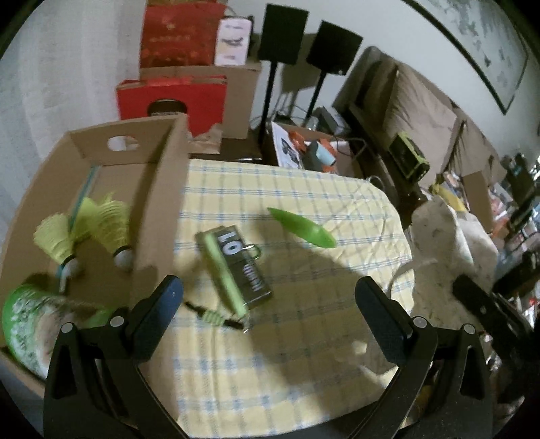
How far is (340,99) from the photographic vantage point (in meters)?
0.953

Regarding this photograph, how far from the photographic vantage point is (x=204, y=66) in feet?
1.502

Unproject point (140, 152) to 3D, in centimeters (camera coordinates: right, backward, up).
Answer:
(-21.2, -28.6, 10.7)

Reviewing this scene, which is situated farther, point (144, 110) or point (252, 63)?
point (252, 63)

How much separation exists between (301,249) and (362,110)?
0.910m

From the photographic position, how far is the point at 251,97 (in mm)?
574

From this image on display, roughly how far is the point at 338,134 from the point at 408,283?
74.4 cm

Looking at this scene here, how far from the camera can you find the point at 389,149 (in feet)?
1.895

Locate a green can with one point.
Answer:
(30, 320)

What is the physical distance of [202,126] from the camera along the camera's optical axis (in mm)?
540

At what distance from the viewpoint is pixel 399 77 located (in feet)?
2.060

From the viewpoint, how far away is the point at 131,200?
0.261 m

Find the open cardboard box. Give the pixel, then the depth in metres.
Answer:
(158, 175), 0.181 metres

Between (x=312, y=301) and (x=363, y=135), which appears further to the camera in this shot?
(x=363, y=135)

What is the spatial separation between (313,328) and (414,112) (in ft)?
3.144

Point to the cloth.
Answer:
[449,243]

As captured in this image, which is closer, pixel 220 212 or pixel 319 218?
pixel 220 212

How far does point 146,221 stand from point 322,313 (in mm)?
218

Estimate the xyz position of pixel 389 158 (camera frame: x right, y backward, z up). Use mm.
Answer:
(392, -575, 191)

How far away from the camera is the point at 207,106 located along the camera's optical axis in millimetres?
488
